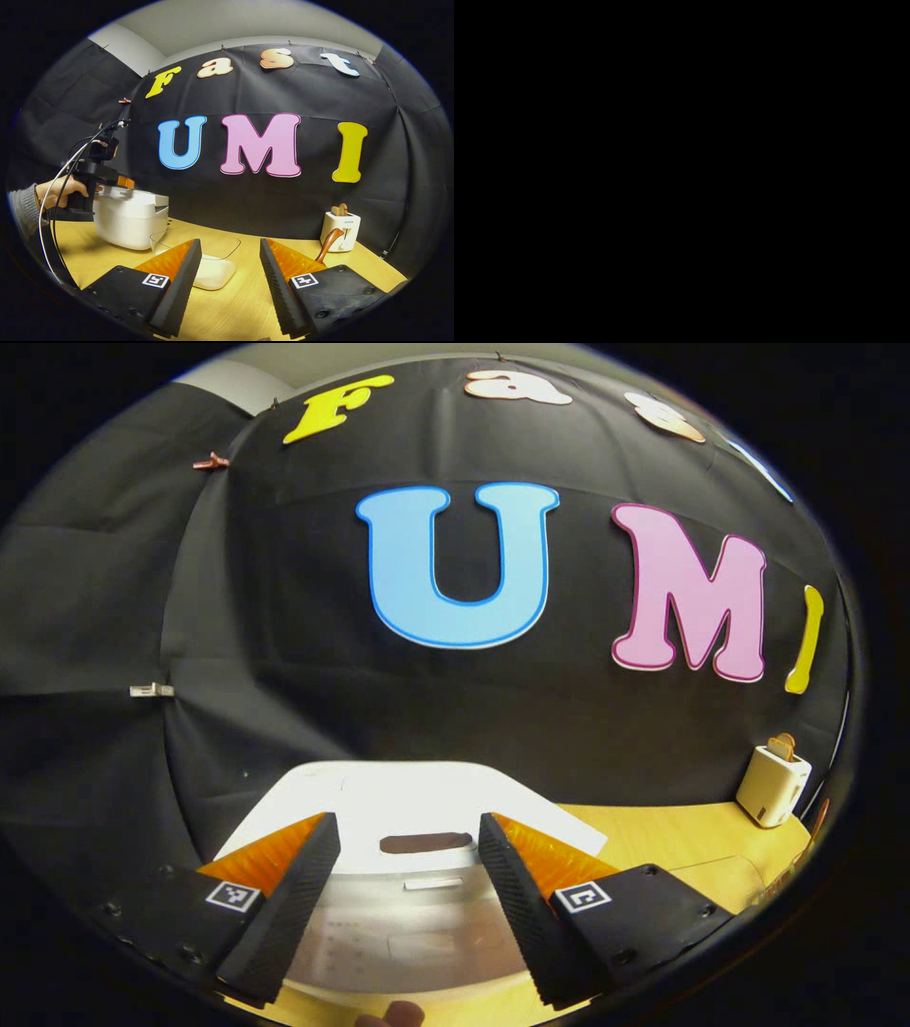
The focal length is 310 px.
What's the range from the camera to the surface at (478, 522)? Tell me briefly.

I'd estimate 40.5 centimetres.

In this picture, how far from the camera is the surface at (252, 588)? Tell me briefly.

Looks like 51.1 centimetres.

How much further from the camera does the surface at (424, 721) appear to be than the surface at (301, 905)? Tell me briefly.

Roughly 45.6 centimetres farther from the camera.

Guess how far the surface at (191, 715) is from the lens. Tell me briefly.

Around 47.4 centimetres.

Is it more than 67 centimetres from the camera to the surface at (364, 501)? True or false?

False.

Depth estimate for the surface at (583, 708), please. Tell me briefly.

Estimated at 46.4 centimetres.

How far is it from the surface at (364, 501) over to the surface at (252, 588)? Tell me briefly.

Approximately 31.7 centimetres.

